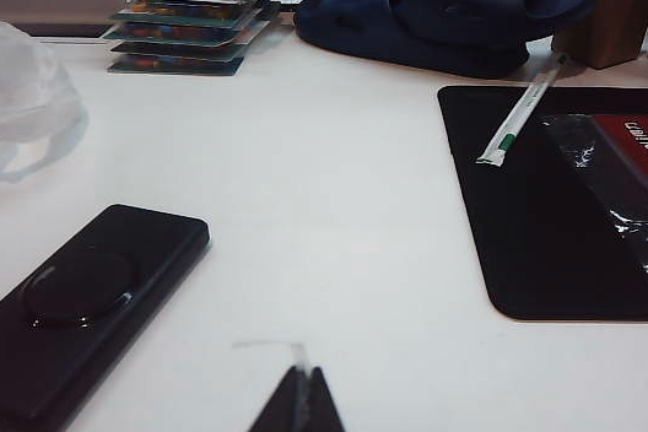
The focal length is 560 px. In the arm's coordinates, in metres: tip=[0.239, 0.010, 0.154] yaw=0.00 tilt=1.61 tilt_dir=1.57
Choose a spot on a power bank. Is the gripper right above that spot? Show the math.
Power bank: at (71, 316)
Going straight down, the gripper lands: below the picture
Gap right in the picture ≈ -0.128 m
Gap up in the picture ≈ 0.129 m
Picture right, in the arm's axes = (cos(yaw), sin(yaw)) = (cos(0.00), sin(0.00)) = (1.000, 0.000)
Picture up, in the arm's axes = (-sin(yaw), cos(yaw)) = (0.000, 1.000)
Move = gap right * picture right + gap up * picture up = -0.128 * (1.000, 0.000) + 0.129 * (0.000, 1.000) = (-0.128, 0.129) m
Target = tip + move = (0.239, 0.010) + (-0.128, 0.129) = (0.111, 0.139) m
Distance to move = sqrt((-0.128)^2 + 0.129^2) = 0.182 m
Lined up (within 0.02 m)? 0.182 >= 0.02, so no
